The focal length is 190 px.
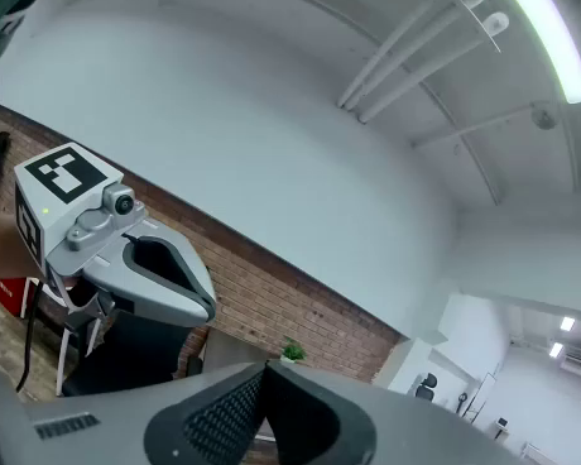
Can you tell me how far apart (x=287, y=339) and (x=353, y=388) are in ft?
4.55

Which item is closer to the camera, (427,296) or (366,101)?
(366,101)

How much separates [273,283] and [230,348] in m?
0.54

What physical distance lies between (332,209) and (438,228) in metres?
1.43

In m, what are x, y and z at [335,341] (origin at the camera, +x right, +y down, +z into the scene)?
(0.418, 0.948, 1.522)

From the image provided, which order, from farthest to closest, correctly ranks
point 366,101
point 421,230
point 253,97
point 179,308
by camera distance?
point 421,230 > point 366,101 > point 253,97 > point 179,308

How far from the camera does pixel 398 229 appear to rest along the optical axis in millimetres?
1646

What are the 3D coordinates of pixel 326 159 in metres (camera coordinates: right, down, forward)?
(0.266, -0.536, 1.417)

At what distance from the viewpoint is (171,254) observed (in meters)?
0.15

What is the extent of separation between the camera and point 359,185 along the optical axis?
150.8cm

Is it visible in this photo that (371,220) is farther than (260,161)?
Yes

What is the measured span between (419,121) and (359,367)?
2401 millimetres

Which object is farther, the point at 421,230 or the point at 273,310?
the point at 421,230

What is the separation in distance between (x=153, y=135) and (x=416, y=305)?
2629mm

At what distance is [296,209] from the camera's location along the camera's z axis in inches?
51.14

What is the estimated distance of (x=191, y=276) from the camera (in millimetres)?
141

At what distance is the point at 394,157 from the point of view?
169.1 centimetres

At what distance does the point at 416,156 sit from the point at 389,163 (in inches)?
18.61

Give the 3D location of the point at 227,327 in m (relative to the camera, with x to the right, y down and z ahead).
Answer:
(-0.436, 0.664, 1.197)

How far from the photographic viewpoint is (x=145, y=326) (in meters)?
0.81

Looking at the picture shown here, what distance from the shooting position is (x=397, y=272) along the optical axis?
1.62m

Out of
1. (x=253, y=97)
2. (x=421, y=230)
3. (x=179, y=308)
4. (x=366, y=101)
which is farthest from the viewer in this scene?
(x=421, y=230)

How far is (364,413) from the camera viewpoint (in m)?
0.05
